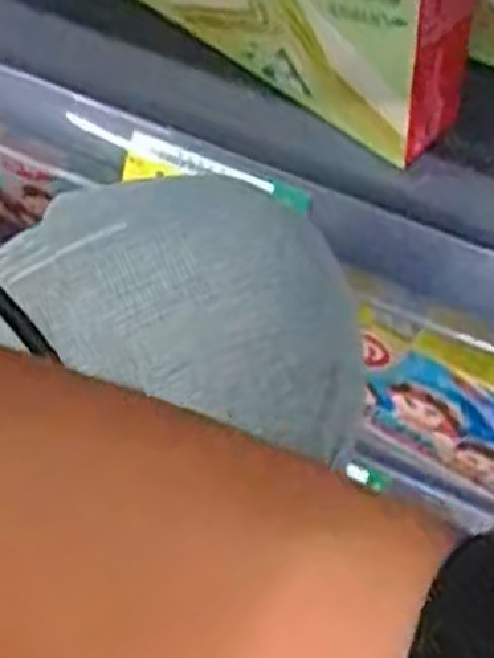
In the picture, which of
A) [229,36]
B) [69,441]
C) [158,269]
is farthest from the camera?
[229,36]

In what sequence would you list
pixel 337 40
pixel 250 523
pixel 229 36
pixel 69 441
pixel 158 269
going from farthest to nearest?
pixel 229 36 > pixel 337 40 > pixel 158 269 > pixel 69 441 > pixel 250 523

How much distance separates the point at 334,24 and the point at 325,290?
16.0 cm

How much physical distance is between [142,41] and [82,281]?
0.28 m

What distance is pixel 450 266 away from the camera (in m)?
0.46

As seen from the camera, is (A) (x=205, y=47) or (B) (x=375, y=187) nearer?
(B) (x=375, y=187)

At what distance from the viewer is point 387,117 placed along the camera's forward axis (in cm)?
44.7

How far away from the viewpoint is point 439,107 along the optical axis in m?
0.47

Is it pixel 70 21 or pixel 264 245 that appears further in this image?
pixel 70 21

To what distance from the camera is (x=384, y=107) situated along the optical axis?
44.4cm

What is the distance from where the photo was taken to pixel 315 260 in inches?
13.05

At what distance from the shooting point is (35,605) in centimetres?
22.5

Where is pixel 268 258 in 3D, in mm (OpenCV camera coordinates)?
(6, -21, 317)

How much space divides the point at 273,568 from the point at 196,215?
0.484 feet

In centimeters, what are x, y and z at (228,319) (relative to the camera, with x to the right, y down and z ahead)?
(-0.5, -0.3, 29.1)

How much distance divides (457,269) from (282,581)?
29.4 centimetres

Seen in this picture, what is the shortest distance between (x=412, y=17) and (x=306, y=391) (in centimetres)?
17.4

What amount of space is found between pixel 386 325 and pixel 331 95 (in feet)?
0.55

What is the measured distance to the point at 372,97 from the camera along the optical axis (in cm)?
44.3

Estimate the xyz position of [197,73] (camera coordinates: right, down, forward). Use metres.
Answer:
(-0.025, -0.133, 0.550)

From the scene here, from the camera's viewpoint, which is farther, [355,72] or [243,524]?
[355,72]

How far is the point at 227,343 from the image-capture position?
28.7 cm

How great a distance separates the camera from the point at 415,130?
45.7cm
